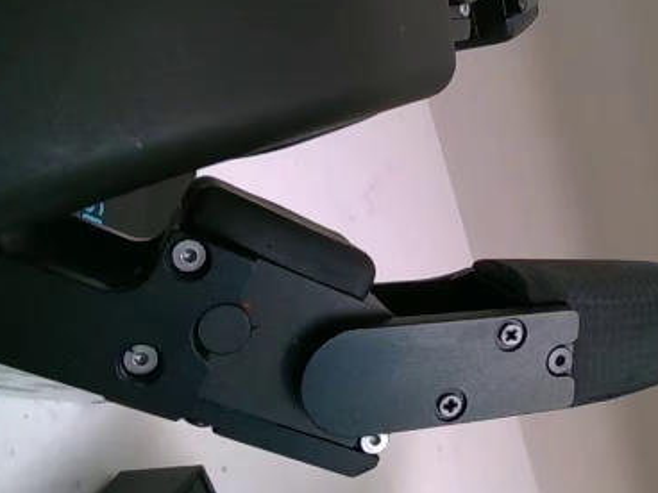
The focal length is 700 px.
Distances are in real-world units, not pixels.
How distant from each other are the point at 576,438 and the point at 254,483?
498mm

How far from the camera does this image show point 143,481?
25.0 cm

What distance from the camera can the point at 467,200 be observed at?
2.216 ft

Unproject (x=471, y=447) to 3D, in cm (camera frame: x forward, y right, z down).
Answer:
(59.0, 12.1, 17.1)

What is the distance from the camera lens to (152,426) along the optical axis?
285mm

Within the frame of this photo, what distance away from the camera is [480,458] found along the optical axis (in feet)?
1.980

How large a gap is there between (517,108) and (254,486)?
16.57 inches

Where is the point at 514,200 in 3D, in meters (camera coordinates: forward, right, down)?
(0.658, 0.177, -0.044)

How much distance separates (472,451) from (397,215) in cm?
21.4

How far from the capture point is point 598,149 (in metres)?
0.607

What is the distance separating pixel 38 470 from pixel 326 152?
280mm

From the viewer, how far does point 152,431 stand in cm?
28.4

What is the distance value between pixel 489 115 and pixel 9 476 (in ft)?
1.664

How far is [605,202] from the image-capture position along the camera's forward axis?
0.627 meters

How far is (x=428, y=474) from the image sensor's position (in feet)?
1.656

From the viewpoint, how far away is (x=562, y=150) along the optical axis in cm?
61.9

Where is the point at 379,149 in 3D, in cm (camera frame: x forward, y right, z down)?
(53.9, 4.0, -7.5)
